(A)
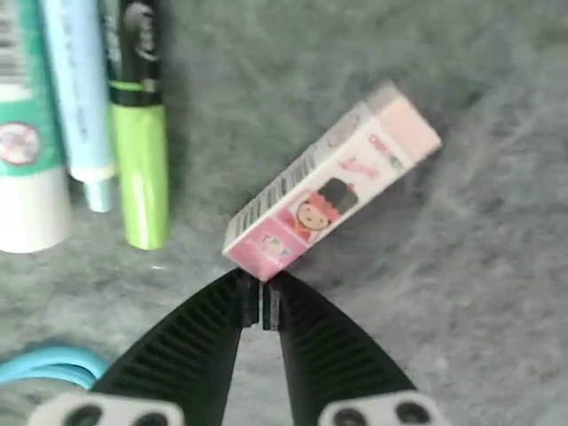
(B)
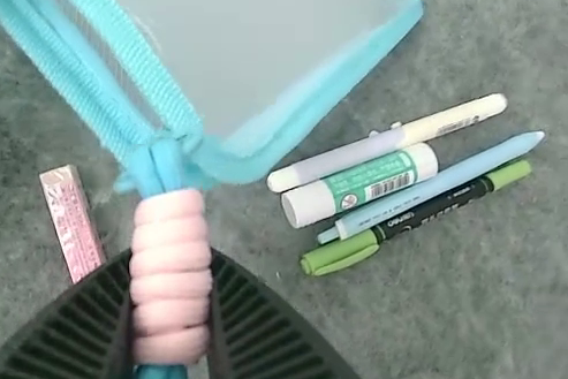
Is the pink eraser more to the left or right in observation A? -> right
